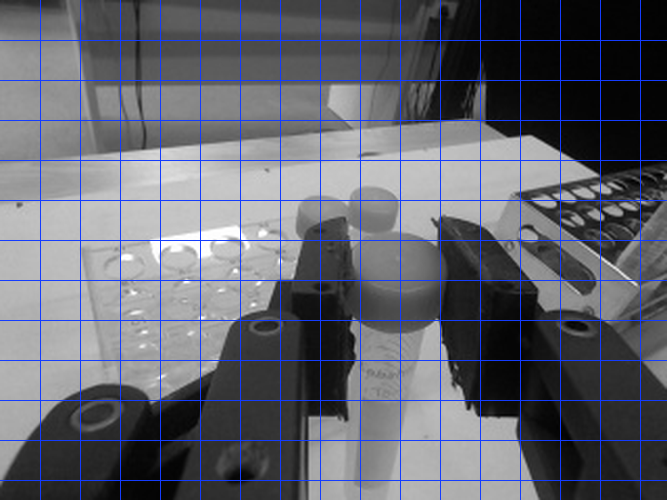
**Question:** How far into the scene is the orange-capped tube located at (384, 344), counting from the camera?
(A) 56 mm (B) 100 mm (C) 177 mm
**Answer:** (B)

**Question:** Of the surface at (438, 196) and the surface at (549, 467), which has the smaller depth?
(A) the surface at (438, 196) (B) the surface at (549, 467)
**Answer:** (B)

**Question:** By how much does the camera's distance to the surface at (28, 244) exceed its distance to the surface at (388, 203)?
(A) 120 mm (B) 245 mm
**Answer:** (A)

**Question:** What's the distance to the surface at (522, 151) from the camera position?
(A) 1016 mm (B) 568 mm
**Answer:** (B)

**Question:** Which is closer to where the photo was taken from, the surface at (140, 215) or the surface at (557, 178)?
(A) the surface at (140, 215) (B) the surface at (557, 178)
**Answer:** (A)

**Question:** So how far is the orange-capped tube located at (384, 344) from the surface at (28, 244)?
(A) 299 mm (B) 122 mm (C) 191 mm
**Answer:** (A)

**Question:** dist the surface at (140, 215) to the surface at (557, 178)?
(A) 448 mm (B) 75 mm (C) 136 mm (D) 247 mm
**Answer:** (A)

